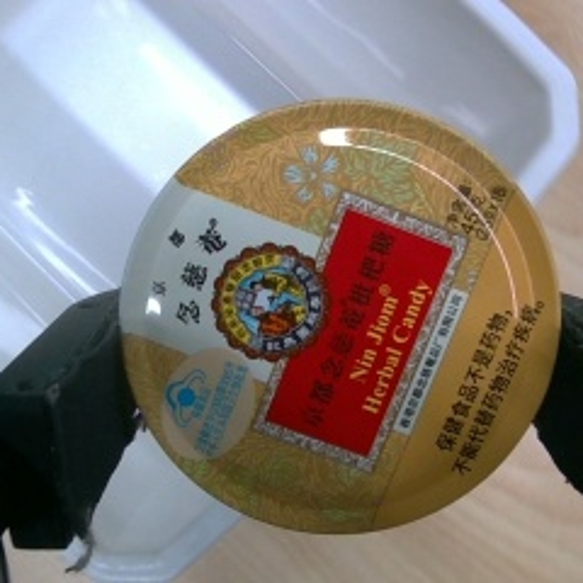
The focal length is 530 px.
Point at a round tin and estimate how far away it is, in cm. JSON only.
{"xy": [341, 290], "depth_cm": 7.5}
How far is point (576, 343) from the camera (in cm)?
7.7
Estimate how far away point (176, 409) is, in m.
0.077
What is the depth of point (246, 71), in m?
0.263
